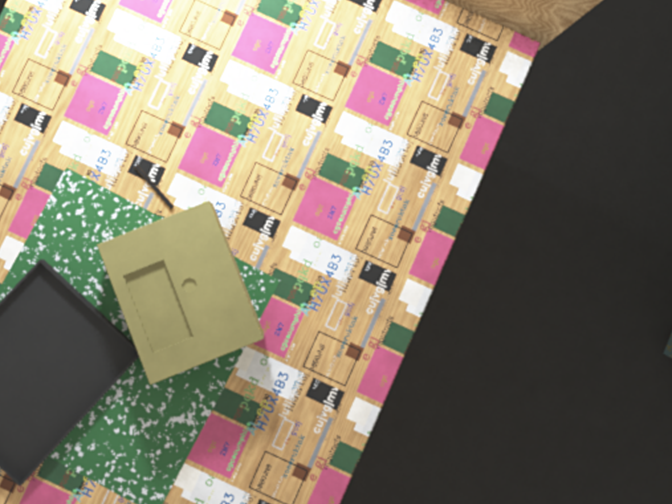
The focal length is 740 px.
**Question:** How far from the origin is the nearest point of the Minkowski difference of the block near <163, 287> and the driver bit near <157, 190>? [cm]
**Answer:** roughly 1.3 cm

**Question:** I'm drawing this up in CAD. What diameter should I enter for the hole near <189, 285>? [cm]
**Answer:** roughly 1.8 cm

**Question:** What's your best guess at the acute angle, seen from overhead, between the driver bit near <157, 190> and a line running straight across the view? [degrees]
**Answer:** roughly 48°

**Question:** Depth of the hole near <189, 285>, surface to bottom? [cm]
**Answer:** roughly 0.3 cm

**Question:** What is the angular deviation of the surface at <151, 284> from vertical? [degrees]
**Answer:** roughly 90°

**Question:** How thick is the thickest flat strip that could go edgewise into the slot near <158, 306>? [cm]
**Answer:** roughly 5.4 cm

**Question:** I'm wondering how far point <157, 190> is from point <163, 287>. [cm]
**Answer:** roughly 13.7 cm

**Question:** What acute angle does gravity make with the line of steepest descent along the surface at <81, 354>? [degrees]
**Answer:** roughly 90°

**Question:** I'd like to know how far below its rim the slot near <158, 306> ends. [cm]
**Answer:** roughly 0.6 cm

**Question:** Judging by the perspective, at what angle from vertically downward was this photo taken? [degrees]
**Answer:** roughly 4°

